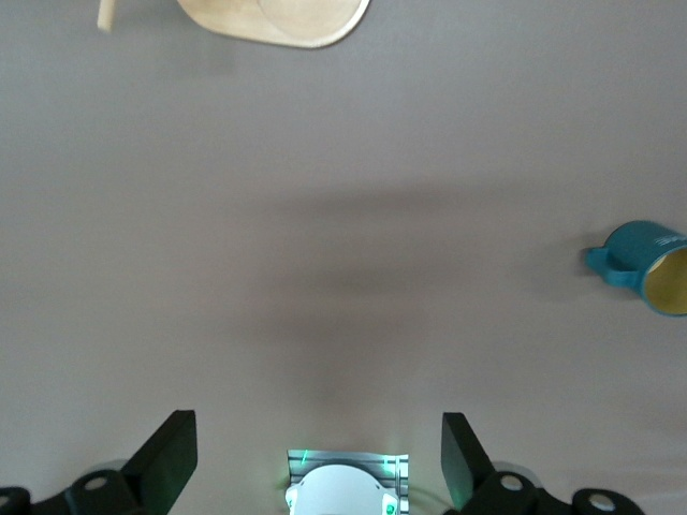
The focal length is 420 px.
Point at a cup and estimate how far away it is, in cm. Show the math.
Position in the image: (642, 258)
Edges: (633, 289), (668, 228)
Apparent span = sqrt((668 - 633)^2 + (289 - 228)^2) = 70 px
Actual span ≈ 7.6 cm
Depth = focal length * actual span / apparent span = 420 * 7.6 / 70 = 45.6 cm
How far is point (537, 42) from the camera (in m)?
0.426
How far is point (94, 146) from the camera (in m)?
0.517
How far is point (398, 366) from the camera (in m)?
0.590
